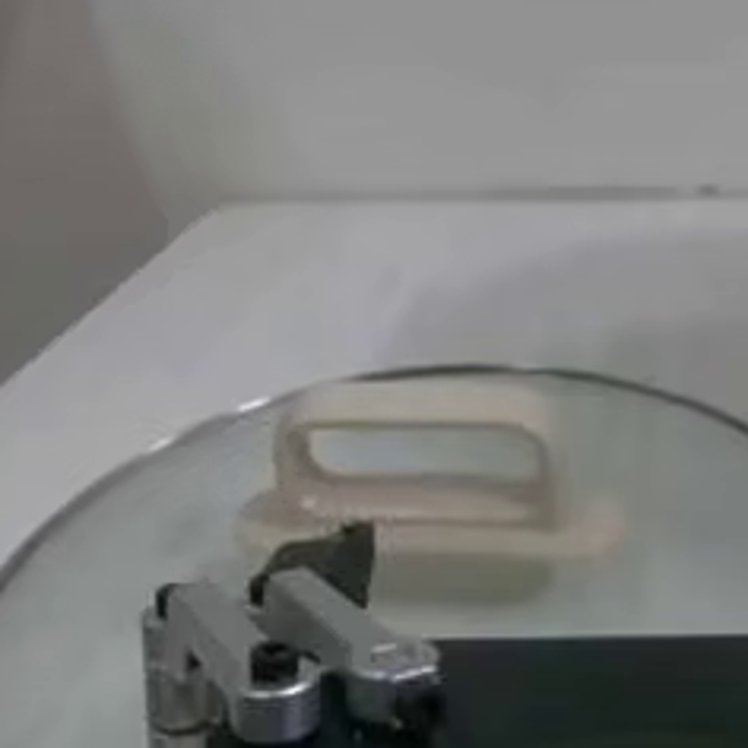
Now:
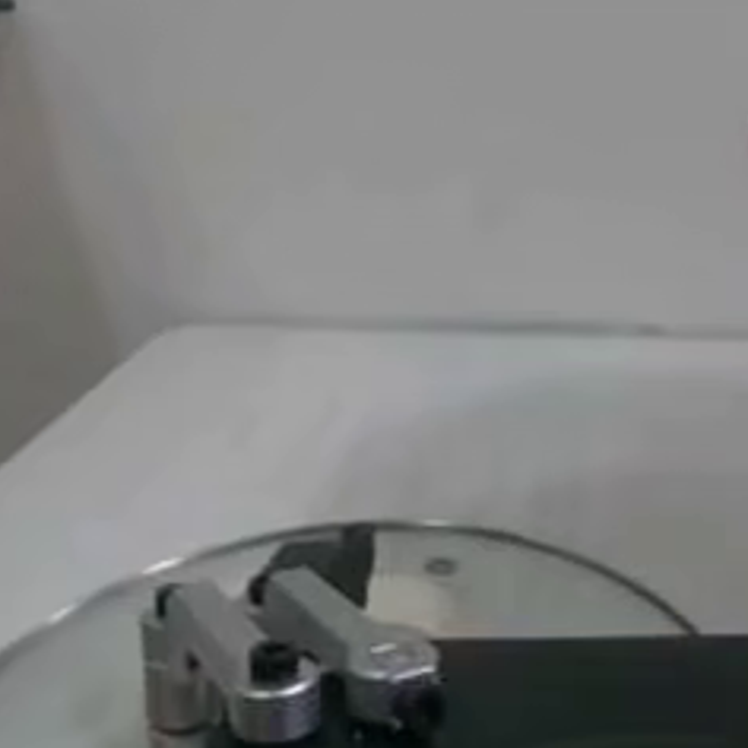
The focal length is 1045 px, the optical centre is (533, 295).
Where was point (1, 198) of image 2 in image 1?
[44, 79]
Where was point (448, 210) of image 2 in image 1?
[500, 76]
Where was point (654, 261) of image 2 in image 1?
[712, 122]
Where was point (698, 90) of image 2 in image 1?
out of view
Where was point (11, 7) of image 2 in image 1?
out of view
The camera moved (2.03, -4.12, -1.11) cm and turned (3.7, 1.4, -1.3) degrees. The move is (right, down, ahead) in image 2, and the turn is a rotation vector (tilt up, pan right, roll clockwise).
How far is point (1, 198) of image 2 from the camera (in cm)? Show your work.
Same point in image 1: (44, 79)
Lens distortion: small
Without the rotation = (44, 79) rotated by (-3.7, -1.4, 1.3) degrees = (23, 135)
Parallax in y = 135 - 198 = -63 px
Pixels from centre = 135 - 295 = -160 px
Depth = (focal length * move down - pixels from centre * move ahead) / parallax = (1045 * (-4.12) - (-160) * (-1.11)) / (-63) = (-4305.4 - 177.6) / (-63) = -4483 / (-63) = 71.2 cm
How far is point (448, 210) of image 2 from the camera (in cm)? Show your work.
Same point in image 1: (500, 76)
Lens distortion: small
Without the rotation = (500, 76) rotated by (-3.7, -1.4, 1.3) degrees = (479, 144)
Parallax in y = 144 - 210 = -66 px
Pixels from centre = 144 - 295 = -151 px
Depth = (focal length * move down - pixels from centre * move ahead) / parallax = (1045 * (-4.12) - (-151) * (-1.11)) / (-66) = (-4305.4 - 167.61) / (-66) = -4473.01 / (-66) = 67.8 cm
